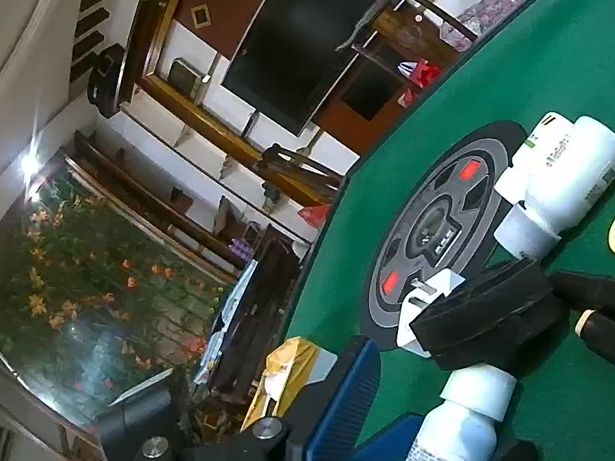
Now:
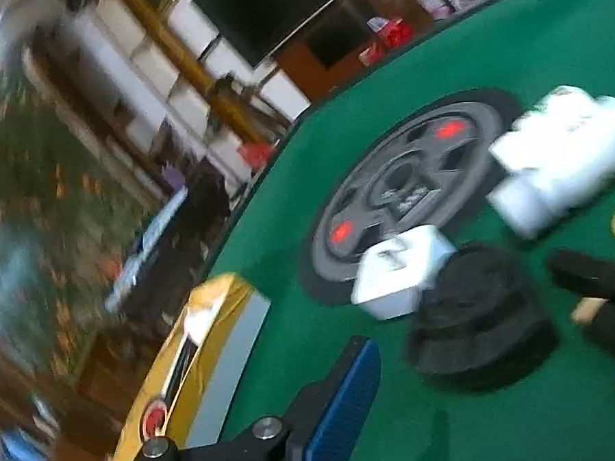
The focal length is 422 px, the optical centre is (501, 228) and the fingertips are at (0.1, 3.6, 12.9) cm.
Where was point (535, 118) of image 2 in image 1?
[525, 151]
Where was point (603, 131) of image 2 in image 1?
[579, 152]
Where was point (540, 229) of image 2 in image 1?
[542, 255]
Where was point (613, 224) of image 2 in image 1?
[609, 238]
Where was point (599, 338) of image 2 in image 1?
[600, 349]
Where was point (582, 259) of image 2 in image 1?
[576, 279]
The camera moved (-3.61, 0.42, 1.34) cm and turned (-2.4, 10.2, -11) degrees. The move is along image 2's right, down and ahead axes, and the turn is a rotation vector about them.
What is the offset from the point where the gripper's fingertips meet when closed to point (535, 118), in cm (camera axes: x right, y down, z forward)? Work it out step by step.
In image 1: (525, 151)
Lens distortion: small
With the camera's turn undone = (525, 151) rotated by (2.4, -10.2, 11) degrees = (466, 131)
Parallax in x = 466 - 535 = -69 px
Pixels from centre = 466 - 501 = -35 px
Depth = (focal length × move right - pixels from centre × move ahead) / parallax = (422 × (-3.61) - (-35) × 1.34) / (-69) = (-1523.42 - (-46.9)) / (-69) = -1476.52 / (-69) = 21.4 cm
Right of the camera = (x - centre x) × depth / focal length = (535 - 501) × 21.4 / 422 = 1.7 cm
Down from the camera = (y - centre y) × depth / focal length = (118 - 228) × 21.4 / 422 = -5.6 cm
Offset = (right, down, depth) - fingertips = (1.7, -5.6, 21.4) - (0.1, 3.6, 12.9) = (1.6, -9.2, 8.5) cm
Between the fingers? no
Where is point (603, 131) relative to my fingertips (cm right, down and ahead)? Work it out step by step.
In image 1: (579, 152)
Lens distortion: small
With the camera's turn undone = (579, 152) rotated by (2.4, -10.2, 11) degrees = (518, 144)
Parallax in x = 518 - 603 = -85 px
Pixels from centre = 518 - 501 = 17 px
Depth = (focal length × move right - pixels from centre × move ahead) / parallax = (422 × (-3.61) - 17 × 1.34) / (-85) = (-1523.42 - 22.78) / (-85) = -1546.2 / (-85) = 18.2 cm
Right of the camera ≈ 4.5 cm
Down from the camera ≈ -4.3 cm
Offset = (right, down, depth) - fingertips = (4.5, -4.3, 18.2) - (0.1, 3.6, 12.9) = (4.4, -7.9, 5.3) cm
Between the fingers? no
